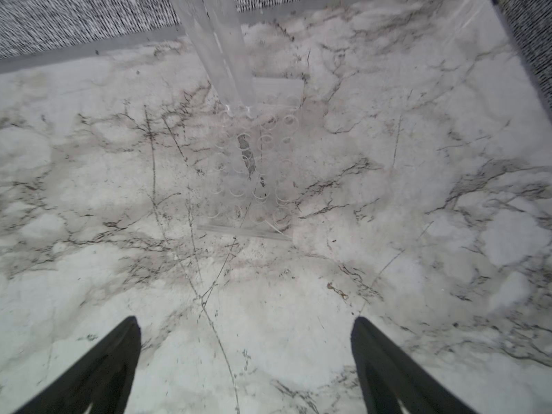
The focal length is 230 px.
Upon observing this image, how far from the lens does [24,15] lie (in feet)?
0.723

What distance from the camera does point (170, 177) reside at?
0.709ft

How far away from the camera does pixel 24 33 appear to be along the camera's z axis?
0.234 m

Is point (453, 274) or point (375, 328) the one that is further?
point (453, 274)

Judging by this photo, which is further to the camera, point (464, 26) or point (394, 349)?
point (464, 26)

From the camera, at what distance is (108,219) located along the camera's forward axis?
0.669ft

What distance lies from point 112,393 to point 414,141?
276 millimetres

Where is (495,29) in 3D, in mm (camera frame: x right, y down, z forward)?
(228, -176, 271)

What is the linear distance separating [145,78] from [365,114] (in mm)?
236

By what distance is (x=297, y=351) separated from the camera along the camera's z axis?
19.7 cm

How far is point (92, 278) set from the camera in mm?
193

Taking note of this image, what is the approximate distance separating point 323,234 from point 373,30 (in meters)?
0.218

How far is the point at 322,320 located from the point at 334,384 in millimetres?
44

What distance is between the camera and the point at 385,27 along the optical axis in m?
0.264

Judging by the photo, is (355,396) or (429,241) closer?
(355,396)

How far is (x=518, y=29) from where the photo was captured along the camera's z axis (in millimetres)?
277

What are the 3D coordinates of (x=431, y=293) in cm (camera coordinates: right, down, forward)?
(12.6, 6.7, 21.4)
